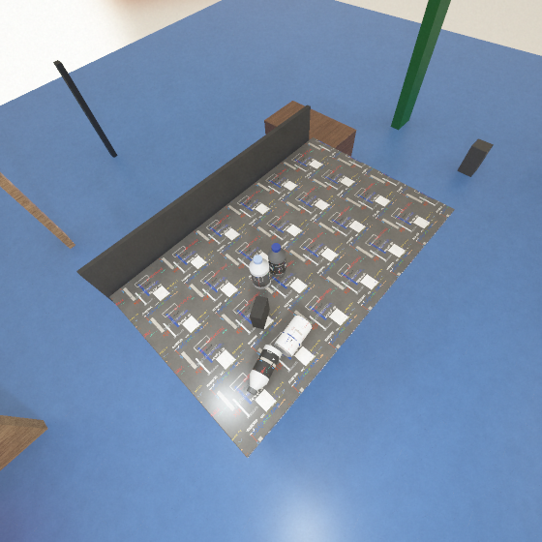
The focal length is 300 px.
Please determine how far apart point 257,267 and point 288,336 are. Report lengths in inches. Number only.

9.5

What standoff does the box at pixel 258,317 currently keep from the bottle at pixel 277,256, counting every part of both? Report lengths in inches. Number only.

5.2

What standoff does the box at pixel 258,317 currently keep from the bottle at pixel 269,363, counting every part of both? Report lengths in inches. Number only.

2.5

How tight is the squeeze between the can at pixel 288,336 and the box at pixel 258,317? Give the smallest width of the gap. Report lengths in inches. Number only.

2.6

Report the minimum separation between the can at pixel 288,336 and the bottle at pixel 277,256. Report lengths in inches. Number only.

6.9

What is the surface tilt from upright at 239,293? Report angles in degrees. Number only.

90

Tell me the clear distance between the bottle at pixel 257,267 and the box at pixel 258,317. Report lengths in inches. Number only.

2.8

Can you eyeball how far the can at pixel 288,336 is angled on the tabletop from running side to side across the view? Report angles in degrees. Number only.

53

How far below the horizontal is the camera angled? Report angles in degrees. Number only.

59

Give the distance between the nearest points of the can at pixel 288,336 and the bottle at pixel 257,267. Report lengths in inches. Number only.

6.2

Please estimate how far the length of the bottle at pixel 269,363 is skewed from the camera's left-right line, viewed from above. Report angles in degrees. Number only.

62

